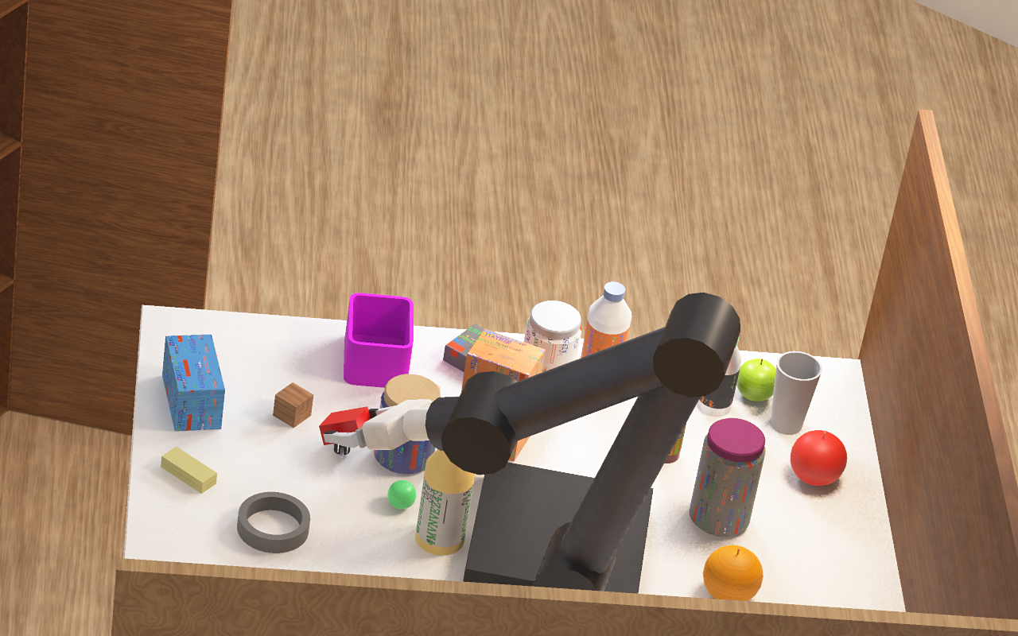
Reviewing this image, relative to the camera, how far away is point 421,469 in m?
4.883

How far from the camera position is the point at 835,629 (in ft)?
13.183

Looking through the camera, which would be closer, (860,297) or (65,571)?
(65,571)

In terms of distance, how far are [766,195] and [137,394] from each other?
85.44 inches

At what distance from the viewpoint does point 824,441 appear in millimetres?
4942

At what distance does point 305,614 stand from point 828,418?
133.5 cm

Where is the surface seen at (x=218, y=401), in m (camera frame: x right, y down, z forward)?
(-0.401, 0.115, 4.877)

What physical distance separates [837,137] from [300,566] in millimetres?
2579

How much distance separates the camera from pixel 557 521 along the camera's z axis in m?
4.797

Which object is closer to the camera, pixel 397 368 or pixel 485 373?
pixel 485 373

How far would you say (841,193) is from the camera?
22.535ft

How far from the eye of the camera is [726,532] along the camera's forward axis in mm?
4857

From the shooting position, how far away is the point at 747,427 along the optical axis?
482.1cm

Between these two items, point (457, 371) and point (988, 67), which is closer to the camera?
point (457, 371)

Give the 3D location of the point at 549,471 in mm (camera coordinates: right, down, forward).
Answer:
(57, 211, 4877)

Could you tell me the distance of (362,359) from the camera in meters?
4.995

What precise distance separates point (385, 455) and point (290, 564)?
9.53 inches
